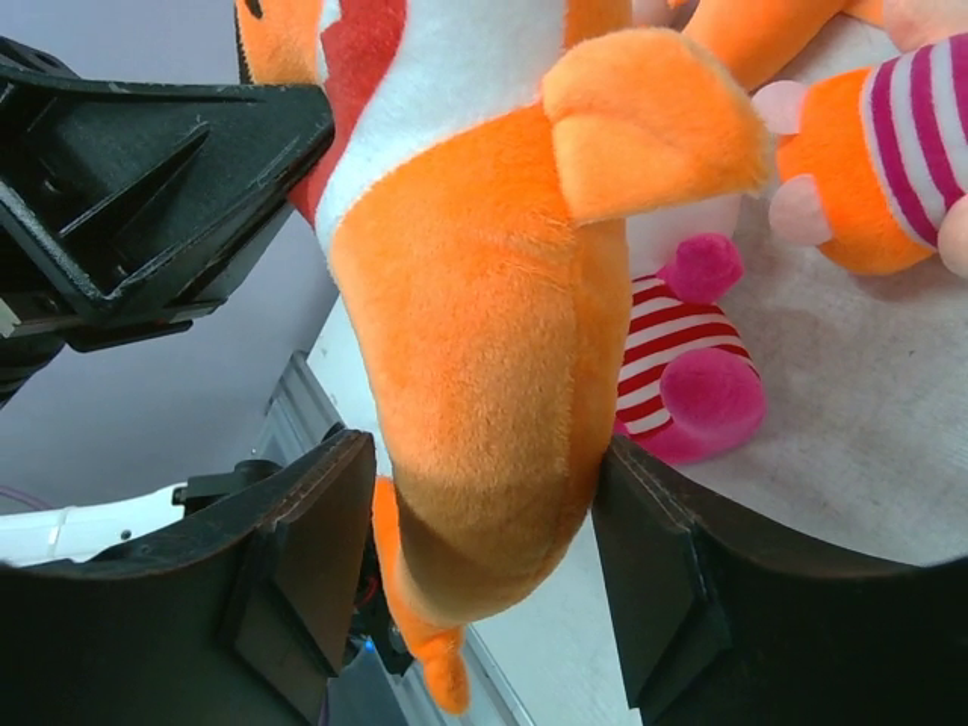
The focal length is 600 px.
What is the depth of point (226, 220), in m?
0.159
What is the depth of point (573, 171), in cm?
10.7
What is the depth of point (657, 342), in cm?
27.2
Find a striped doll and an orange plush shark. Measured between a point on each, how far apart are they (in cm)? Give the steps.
Striped doll: pixel (871, 152), depth ≈ 21.9 cm
Orange plush shark: pixel (505, 129), depth ≈ 11.2 cm
Gap in the image plane ≈ 14.5 cm
Depth gap = 21.9 − 11.2 = 10.7 cm
Distance = √(gap in the image plane² + depth gap²) = √(14.5² + 10.7²) = 18.0 cm
